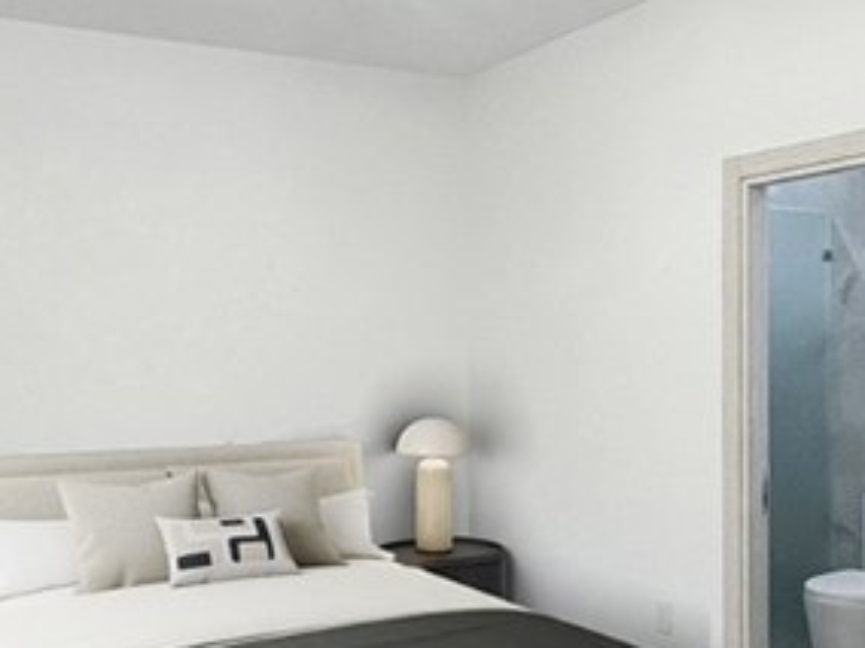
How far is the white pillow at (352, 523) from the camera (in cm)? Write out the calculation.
Edges: (341, 491), (359, 559)
Real size ≈ 28.3 cm
Apparent size = √((359 - 341)² + (559 - 491)²) = 70 px
Focal length ≈ 1070 px
Depth = focal length × real size / apparent size = 1070 × 28.3 / 70 = 432.6 cm
